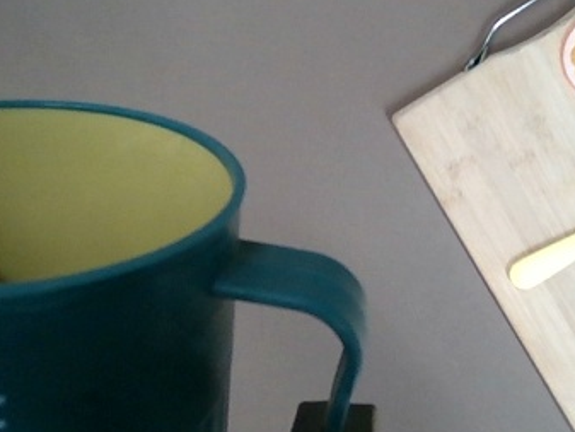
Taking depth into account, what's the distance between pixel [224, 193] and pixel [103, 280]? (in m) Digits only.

0.037

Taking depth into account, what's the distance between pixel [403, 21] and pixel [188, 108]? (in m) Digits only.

0.152

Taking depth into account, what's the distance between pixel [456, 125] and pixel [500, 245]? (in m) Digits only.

0.092

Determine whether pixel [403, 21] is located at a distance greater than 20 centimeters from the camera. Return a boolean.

True

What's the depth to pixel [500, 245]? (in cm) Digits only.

45.2

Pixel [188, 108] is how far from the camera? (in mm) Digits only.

445

